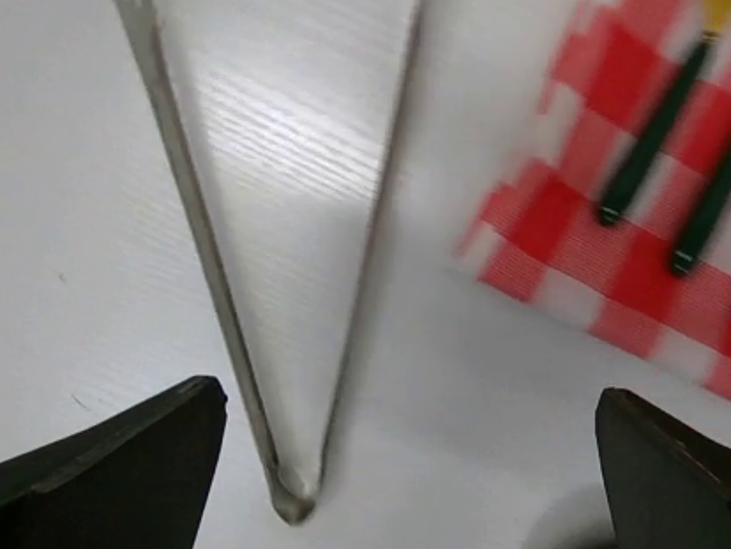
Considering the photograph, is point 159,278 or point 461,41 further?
point 159,278

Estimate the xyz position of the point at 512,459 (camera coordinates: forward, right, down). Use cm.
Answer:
(30.4, 6.7, 8.4)

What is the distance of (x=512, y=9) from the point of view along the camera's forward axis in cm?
27.4

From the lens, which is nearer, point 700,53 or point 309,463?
point 700,53

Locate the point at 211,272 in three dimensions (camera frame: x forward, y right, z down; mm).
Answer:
(302, -65, 0)

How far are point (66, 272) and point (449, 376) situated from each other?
0.17m

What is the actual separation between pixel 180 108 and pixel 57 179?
0.197 feet

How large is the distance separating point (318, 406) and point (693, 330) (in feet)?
0.54

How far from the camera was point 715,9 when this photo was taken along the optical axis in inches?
10.43

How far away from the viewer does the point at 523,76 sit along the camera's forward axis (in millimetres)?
278

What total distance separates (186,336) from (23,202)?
8.6 centimetres

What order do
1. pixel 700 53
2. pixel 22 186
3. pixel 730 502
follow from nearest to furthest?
1. pixel 730 502
2. pixel 700 53
3. pixel 22 186

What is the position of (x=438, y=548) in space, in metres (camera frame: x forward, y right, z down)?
(0.314, 0.034, 0.128)

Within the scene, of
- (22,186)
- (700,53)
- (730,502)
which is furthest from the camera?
(22,186)

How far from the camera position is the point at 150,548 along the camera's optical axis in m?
0.12

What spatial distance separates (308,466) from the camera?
313 millimetres

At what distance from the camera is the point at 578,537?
0.31 metres

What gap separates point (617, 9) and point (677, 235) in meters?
0.09

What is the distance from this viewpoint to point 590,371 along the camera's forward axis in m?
0.29

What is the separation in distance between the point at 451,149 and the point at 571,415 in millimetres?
128

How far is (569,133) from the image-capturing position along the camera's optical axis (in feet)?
0.89

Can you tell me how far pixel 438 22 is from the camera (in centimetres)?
27.7

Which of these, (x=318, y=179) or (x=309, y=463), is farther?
(x=309, y=463)
